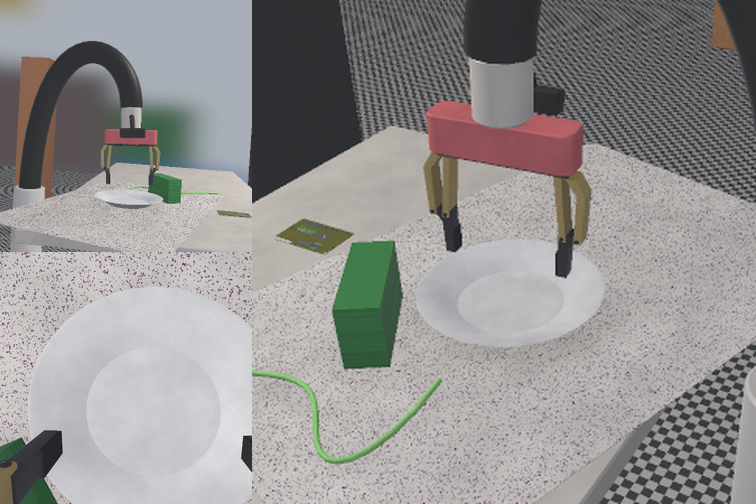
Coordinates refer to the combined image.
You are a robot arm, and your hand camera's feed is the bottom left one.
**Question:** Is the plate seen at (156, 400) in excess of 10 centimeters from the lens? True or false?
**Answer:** True.

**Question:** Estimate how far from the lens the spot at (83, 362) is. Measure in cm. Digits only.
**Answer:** 19

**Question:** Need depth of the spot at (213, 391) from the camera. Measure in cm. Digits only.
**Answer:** 18

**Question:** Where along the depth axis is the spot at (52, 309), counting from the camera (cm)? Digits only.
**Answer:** 19

